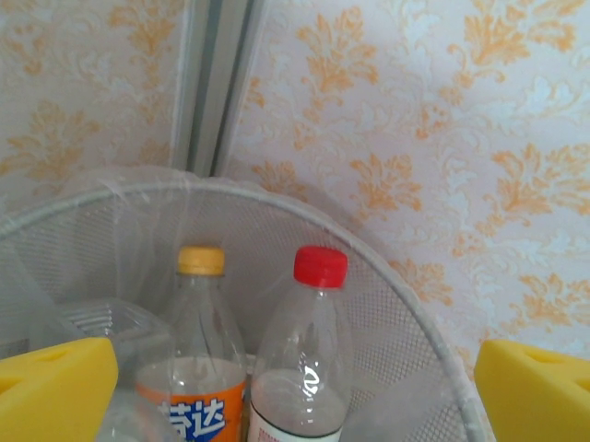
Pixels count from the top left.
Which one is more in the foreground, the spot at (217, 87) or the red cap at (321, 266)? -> The red cap.
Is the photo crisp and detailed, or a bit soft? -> It is a bit soft and slightly grainy.
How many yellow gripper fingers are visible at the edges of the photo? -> Two yellow gripper fingers are visible.
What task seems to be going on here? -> The gripper seems to be putting rubbish into a mesh bin or taking it out.
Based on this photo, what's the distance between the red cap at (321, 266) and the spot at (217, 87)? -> 149 millimetres.
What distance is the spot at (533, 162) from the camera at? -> 204 millimetres.
